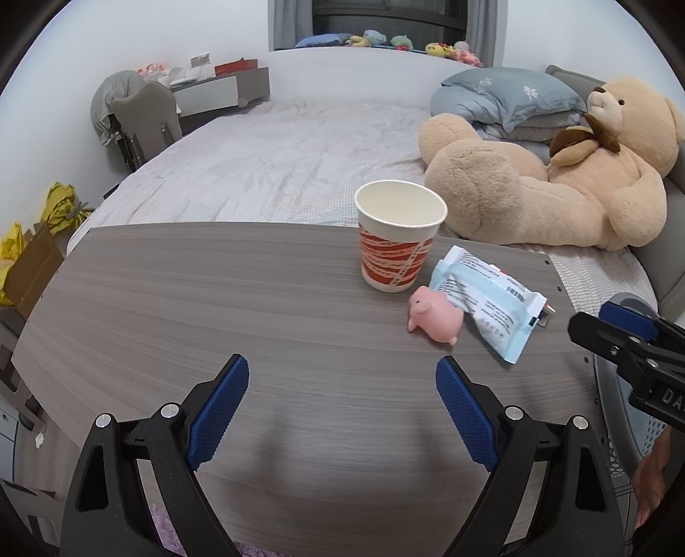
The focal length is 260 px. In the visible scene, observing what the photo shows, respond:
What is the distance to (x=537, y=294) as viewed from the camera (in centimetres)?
19.0

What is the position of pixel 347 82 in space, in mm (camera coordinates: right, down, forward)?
(26, -1263, 1258)

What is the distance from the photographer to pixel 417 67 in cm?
111.7

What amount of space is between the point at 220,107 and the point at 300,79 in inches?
21.73

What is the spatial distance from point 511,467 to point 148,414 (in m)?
0.228

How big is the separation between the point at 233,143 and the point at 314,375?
3.021ft

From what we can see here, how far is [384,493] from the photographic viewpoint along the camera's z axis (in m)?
0.126

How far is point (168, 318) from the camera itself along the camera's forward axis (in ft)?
0.681

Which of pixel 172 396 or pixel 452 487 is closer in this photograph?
pixel 452 487

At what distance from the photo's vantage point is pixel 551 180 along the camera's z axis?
0.566 meters

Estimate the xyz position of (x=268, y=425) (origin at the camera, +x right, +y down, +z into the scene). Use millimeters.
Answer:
(-50, 93, 155)

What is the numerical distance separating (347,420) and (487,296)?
14.5 cm

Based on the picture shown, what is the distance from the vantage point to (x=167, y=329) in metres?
0.200

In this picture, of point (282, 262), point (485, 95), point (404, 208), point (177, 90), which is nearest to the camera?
point (404, 208)

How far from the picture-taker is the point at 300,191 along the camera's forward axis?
537mm

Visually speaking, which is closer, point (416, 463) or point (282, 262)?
point (416, 463)

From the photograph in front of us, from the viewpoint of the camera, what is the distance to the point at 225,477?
0.127 m

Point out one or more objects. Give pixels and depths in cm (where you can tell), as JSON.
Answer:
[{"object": "light-blue wrapper", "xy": [488, 300], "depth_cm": 19.1}, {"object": "bed", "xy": [278, 163], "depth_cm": 64.3}, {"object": "large teddy bear", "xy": [556, 180]}, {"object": "red-and-white paper cup", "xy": [398, 244], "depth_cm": 18.4}, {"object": "pink toy pig", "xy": [435, 315], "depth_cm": 18.2}, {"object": "cardboard box", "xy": [30, 266]}]
